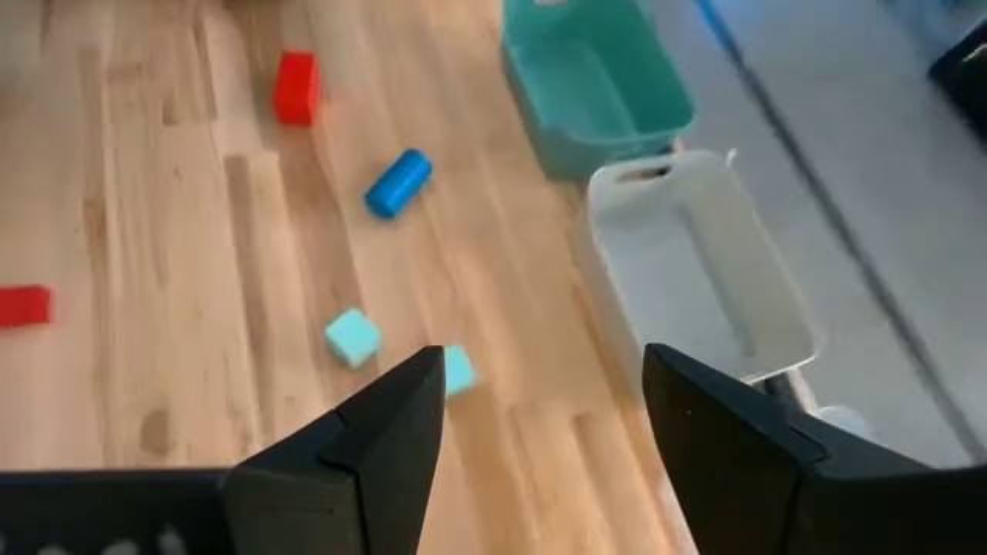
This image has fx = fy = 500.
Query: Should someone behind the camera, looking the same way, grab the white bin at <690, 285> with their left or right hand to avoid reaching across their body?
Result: right
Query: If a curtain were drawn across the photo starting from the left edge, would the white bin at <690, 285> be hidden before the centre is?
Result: no
